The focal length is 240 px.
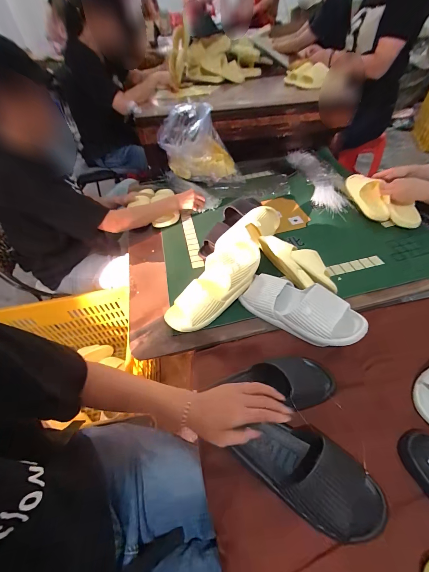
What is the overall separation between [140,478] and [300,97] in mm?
1427

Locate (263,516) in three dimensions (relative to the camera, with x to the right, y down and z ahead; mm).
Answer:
(80, 371, 395)

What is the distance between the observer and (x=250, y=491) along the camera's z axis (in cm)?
41.4

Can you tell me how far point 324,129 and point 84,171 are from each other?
4.293 ft

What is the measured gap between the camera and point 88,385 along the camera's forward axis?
0.389 m

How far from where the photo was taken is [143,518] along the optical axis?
1.252 feet

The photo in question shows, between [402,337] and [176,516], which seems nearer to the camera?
[176,516]

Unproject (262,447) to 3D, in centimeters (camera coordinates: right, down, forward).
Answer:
(8.6, 29.0, 44.0)

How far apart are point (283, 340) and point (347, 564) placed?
0.355 meters

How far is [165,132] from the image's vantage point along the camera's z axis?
1028 mm

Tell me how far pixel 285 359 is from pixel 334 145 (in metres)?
1.247

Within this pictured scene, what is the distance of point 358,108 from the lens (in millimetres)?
1038

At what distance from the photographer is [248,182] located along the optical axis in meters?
1.138

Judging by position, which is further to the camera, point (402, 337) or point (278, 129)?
point (278, 129)

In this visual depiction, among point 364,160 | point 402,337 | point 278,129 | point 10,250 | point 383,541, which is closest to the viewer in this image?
point 383,541

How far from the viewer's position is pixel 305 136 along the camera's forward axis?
118.0 centimetres

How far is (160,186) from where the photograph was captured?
3.660 feet

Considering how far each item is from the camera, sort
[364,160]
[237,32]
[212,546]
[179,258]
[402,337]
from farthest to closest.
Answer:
[364,160], [237,32], [179,258], [402,337], [212,546]

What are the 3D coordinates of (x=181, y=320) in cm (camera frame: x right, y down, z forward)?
(-8.1, 8.5, 61.0)

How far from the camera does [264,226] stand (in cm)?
79.3

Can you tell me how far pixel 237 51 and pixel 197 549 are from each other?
6.478ft

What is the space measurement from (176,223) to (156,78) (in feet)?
2.670

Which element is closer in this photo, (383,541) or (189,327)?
(383,541)
